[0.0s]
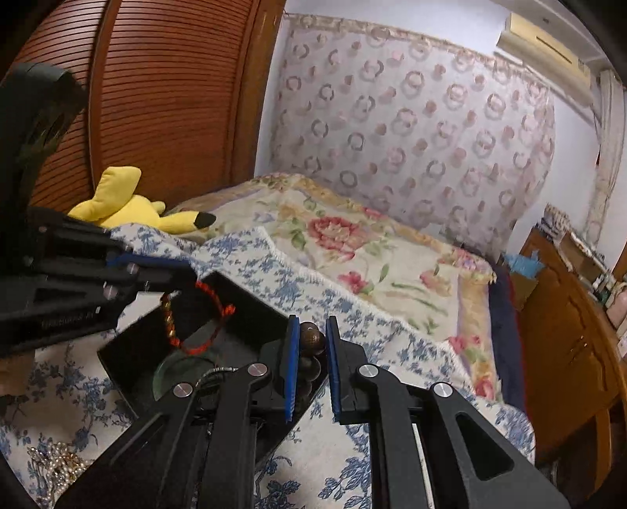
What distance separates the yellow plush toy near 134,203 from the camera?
Approx. 48.8 centimeters

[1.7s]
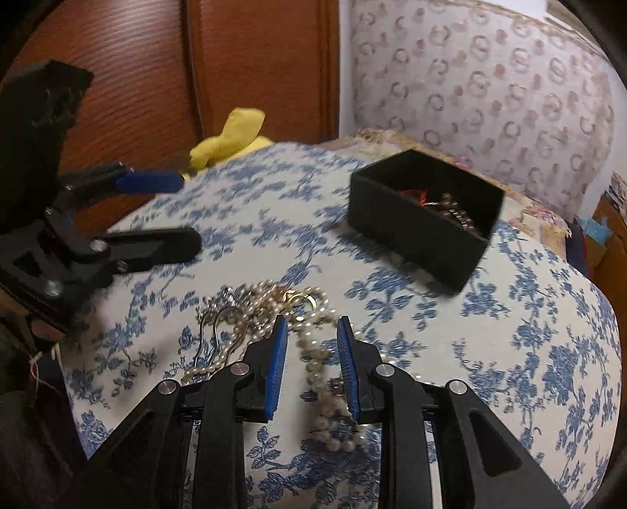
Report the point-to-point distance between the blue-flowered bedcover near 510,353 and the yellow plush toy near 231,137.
Approx. 68.5 centimeters

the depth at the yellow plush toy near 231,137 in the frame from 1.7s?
Approx. 54.8 centimeters

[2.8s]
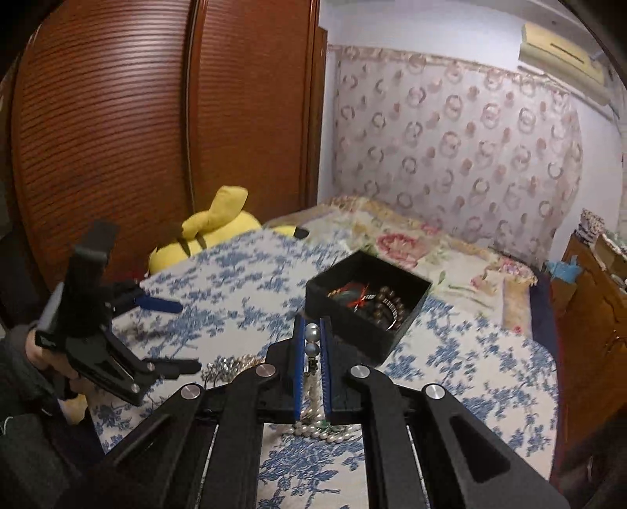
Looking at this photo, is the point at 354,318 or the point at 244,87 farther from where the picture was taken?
The point at 244,87

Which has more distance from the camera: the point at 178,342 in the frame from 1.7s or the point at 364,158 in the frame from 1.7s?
The point at 364,158 in the frame from 1.7s

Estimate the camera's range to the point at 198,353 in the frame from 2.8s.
Approx. 26.1 centimeters

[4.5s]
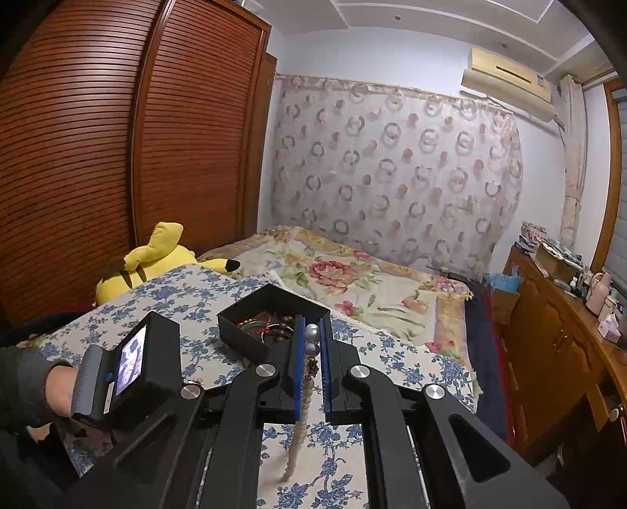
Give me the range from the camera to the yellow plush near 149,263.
Approx. 66.6 centimeters

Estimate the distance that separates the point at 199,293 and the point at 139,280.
Approx. 33.8 centimeters

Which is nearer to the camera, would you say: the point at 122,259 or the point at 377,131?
The point at 122,259

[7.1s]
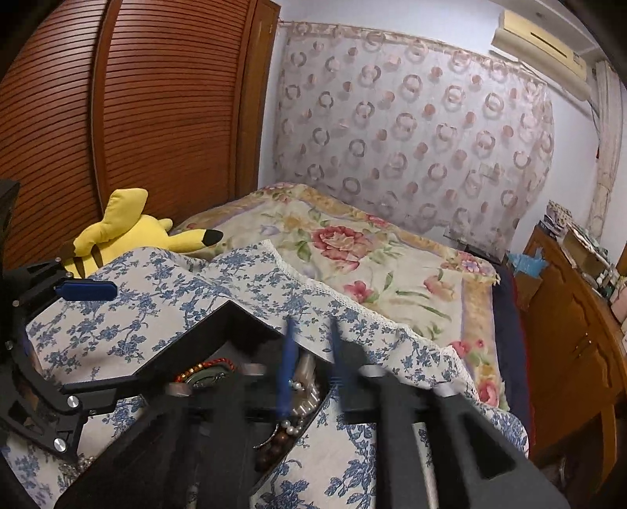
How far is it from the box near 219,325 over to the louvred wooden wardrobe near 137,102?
Approx. 85.0 centimeters

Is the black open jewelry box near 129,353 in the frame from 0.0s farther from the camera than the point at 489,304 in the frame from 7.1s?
No

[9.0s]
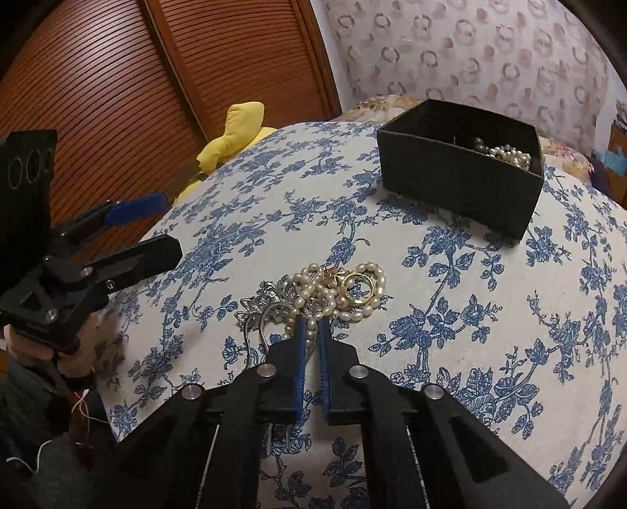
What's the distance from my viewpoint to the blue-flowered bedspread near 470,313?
Approx. 11.5 centimeters

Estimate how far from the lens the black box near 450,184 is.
Approx. 14.7 centimeters

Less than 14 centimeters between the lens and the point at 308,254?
No

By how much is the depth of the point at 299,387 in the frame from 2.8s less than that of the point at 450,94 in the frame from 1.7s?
120.1 centimeters

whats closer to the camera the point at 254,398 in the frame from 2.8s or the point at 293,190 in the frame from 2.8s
The point at 254,398 in the frame from 2.8s

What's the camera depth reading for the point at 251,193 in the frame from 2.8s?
Approx. 110.5 centimeters

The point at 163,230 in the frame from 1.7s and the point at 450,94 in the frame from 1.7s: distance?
Approx. 208.7 centimeters

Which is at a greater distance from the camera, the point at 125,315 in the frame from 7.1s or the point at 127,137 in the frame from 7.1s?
The point at 127,137 in the frame from 7.1s

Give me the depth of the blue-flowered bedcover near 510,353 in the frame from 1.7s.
Approx. 13.1 centimeters

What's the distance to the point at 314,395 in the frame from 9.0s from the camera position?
Approx. 11.3 centimeters

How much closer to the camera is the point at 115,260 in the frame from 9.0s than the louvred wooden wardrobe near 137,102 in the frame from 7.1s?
43.1 centimeters

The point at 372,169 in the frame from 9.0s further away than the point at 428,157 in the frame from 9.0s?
Yes

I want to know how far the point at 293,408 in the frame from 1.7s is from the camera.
Approx. 12.3 centimeters

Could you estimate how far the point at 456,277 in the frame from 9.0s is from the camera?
Approx. 13.1 centimeters

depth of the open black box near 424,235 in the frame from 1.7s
Approx. 17.4 centimeters

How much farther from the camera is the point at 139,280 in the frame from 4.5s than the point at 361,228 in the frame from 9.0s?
43.7 centimeters

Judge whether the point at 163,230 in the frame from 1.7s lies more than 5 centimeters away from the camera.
Yes

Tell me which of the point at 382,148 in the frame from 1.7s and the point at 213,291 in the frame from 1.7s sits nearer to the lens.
The point at 213,291 in the frame from 1.7s

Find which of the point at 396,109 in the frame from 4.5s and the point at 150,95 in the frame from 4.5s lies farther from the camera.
The point at 396,109 in the frame from 4.5s

